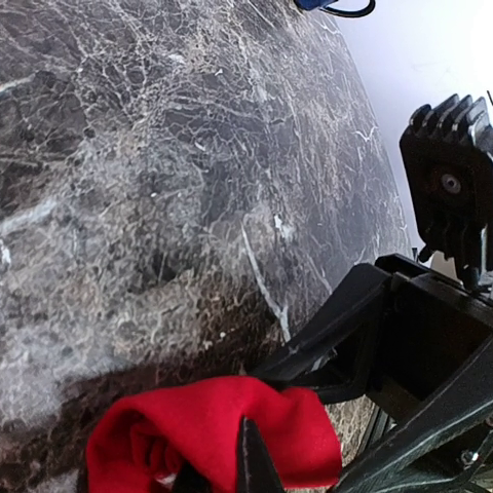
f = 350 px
Work out how far left or right the red fabric sock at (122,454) is from the claw.

Left: 26 mm

The red fabric sock is how far from the camera?

77 mm

